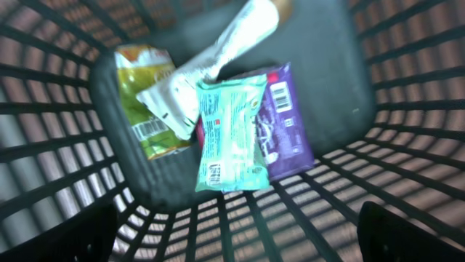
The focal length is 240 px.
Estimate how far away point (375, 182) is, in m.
0.23
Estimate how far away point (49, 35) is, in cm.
20.9
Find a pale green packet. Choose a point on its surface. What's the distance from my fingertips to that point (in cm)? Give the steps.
Where the fingertips would meet: pixel (230, 215), depth ≈ 9.5 cm
Pale green packet: pixel (233, 171), depth ≈ 25.8 cm
Forward = object depth - fingertip depth = 25.8 - 9.5 = 16.3 cm
Right of the fingertips ≈ 0.1 cm
Down from the fingertips ≈ 0.9 cm
Straight-line distance = √(forward² + right² + down²) = √(16.3² + 0.1² + 0.9²) = 16.3 cm
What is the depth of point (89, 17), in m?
0.22
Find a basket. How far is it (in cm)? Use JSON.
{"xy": [373, 51], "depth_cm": 29.6}
